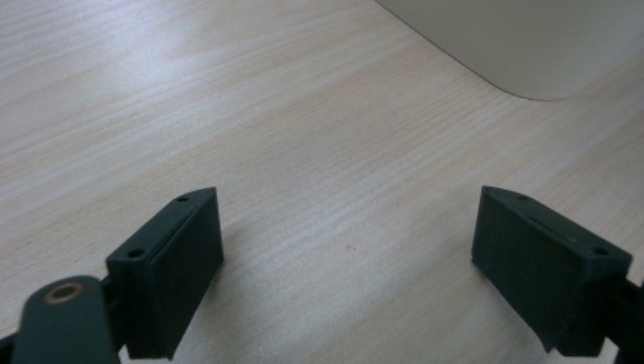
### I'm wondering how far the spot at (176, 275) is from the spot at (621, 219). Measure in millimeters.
137

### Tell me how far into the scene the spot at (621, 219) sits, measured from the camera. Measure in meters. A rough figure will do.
0.11

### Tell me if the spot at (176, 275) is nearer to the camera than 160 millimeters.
Yes

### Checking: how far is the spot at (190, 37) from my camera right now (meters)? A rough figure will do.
0.15

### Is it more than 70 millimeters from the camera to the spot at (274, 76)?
Yes

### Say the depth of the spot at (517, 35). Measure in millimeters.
118

